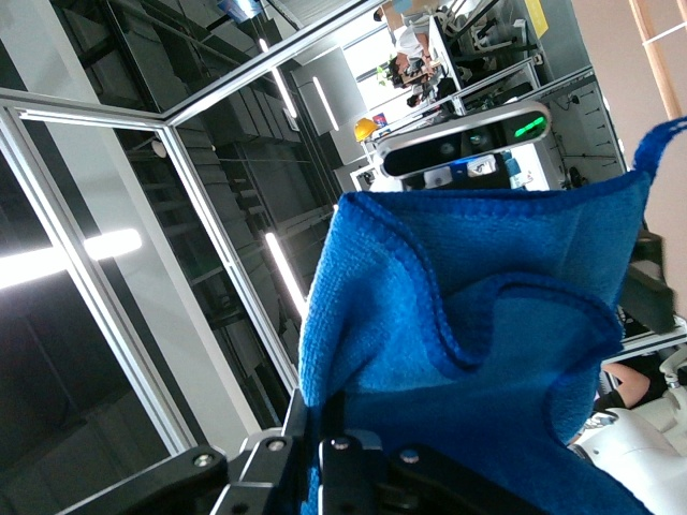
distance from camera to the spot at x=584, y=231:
13 cm
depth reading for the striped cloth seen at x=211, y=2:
not found
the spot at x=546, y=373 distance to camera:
15 cm
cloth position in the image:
x=483, y=321
